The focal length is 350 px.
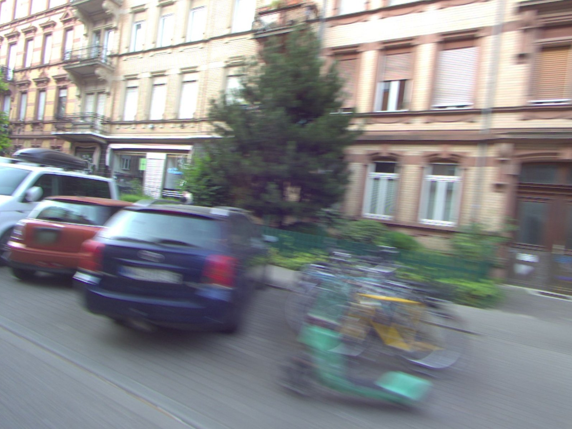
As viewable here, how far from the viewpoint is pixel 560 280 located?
9889 mm

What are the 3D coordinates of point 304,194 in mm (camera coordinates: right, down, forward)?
(571, -577, 10775)

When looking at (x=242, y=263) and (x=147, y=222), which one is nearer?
(x=242, y=263)

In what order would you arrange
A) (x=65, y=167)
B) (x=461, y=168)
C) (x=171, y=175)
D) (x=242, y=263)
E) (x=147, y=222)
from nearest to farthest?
(x=242, y=263), (x=147, y=222), (x=65, y=167), (x=461, y=168), (x=171, y=175)

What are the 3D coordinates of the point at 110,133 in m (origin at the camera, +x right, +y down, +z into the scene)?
(-9.76, -4.31, 19.80)

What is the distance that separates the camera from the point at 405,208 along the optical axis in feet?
38.8

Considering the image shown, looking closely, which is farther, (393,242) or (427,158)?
(427,158)

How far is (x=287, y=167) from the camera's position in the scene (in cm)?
966

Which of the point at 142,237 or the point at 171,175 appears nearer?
the point at 142,237

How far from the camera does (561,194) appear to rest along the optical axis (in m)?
9.98

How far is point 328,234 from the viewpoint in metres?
11.0

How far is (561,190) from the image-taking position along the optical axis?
32.7 feet

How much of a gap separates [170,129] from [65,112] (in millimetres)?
9336

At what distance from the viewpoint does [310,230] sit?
10.5 metres

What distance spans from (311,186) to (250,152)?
2.21m

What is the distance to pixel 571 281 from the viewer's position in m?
9.77

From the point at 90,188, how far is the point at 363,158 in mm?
8662

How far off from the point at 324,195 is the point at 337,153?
1.25 m

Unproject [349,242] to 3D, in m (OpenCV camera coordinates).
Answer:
(1.81, 0.77, 10.06)

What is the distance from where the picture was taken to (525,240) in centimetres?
1038

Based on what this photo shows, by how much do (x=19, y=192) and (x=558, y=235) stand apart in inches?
526

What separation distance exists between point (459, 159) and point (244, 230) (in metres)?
8.99

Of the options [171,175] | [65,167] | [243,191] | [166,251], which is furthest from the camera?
[171,175]
